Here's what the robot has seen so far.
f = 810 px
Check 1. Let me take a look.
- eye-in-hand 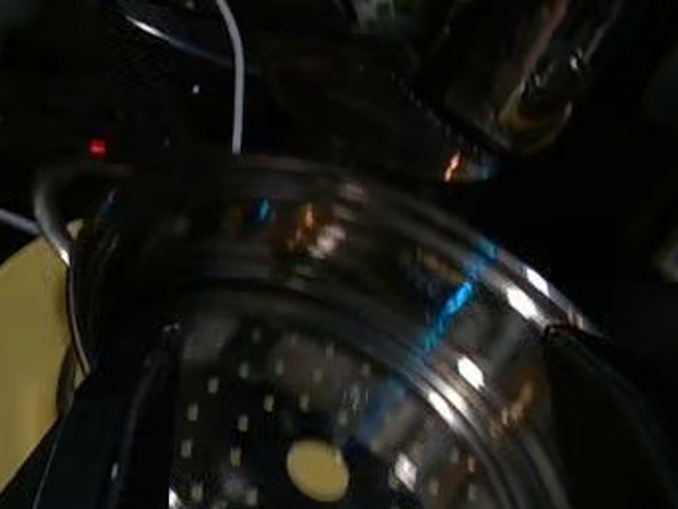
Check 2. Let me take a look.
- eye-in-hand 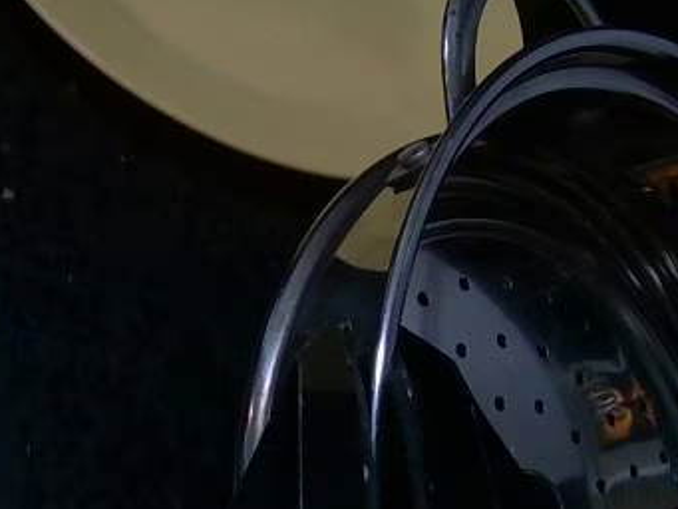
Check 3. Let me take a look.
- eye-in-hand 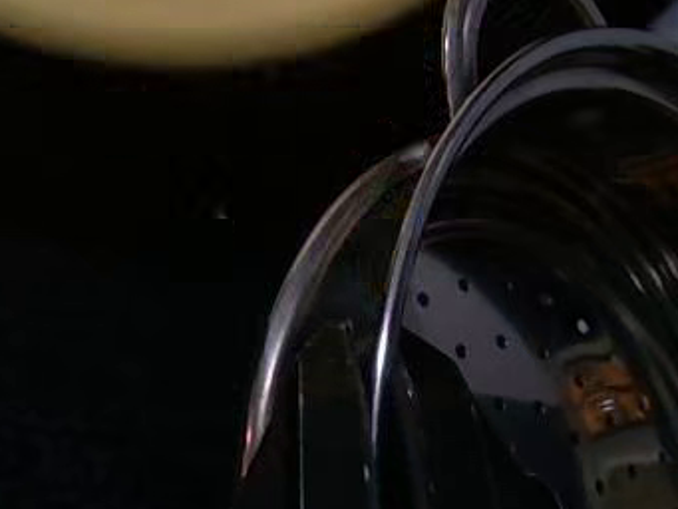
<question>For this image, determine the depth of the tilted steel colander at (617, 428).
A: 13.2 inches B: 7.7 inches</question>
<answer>B</answer>
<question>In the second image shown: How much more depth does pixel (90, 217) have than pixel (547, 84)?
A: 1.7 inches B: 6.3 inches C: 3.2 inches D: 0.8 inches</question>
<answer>A</answer>
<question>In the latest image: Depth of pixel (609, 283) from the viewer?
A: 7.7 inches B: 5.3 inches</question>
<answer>A</answer>
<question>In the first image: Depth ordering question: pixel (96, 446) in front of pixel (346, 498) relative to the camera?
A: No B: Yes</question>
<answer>B</answer>
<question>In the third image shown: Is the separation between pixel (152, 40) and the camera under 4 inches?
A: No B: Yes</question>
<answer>A</answer>
